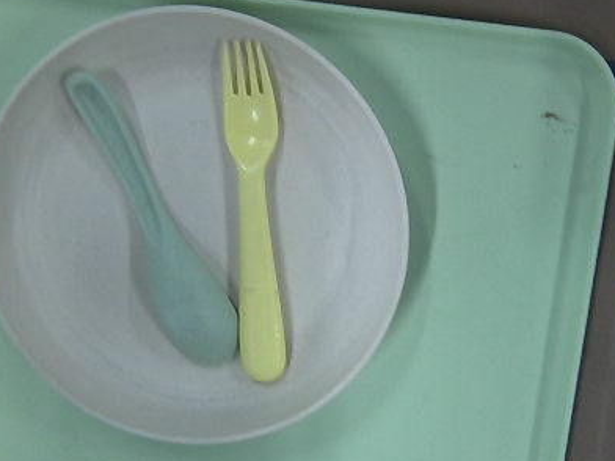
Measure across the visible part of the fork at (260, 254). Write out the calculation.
True span ≈ 16.3 cm
Opposite edges: (245, 40), (269, 379)
Apparent span = √((269 − 245)² + (379 − 40)²) = 340 px
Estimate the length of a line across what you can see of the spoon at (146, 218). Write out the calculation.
True span ≈ 15.4 cm
Opposite edges: (73, 71), (219, 362)
Apparent span = √((219 − 73)² + (362 − 71)²) = 326 px
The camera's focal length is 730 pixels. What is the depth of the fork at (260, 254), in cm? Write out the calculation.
Depth = focal length × true span / apparent span = 730 × 16.3 / 340 = 35.0 cm
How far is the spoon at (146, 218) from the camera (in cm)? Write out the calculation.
Depth = focal length × true span / apparent span = 730 × 15.4 / 326 = 34.5 cm
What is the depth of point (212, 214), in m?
0.35
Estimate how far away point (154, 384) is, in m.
0.37
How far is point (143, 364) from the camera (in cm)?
36.6
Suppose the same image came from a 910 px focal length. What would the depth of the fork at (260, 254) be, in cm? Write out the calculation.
Depth = focal length × true span / apparent span = 910 × 16.3 / 340 = 43.6 cm
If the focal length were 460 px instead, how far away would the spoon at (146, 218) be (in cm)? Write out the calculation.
Depth = focal length × true span / apparent span = 460 × 15.4 / 326 = 21.7 cm
